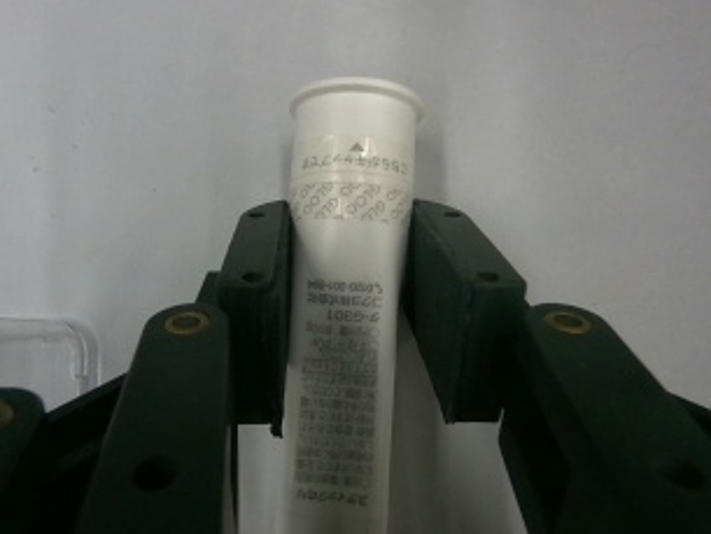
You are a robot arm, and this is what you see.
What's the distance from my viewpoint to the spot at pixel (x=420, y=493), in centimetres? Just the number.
10.7

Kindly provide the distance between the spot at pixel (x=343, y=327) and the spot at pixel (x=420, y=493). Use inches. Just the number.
1.7

